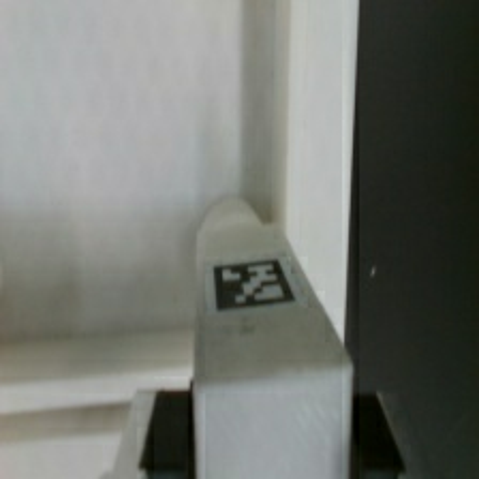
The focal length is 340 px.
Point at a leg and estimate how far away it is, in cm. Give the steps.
Location: (266, 321)
Edge pixels: (195, 338), (338, 338)
Size in pixels = 338 - 195 = 143 px
Real size ≈ 2.8 cm
Distance from the camera = focal length · real size / size in pixels = 340 · 2.8 / 143 = 6.7 cm
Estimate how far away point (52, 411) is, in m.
0.13
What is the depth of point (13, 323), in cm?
14.5
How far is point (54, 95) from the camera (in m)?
0.14
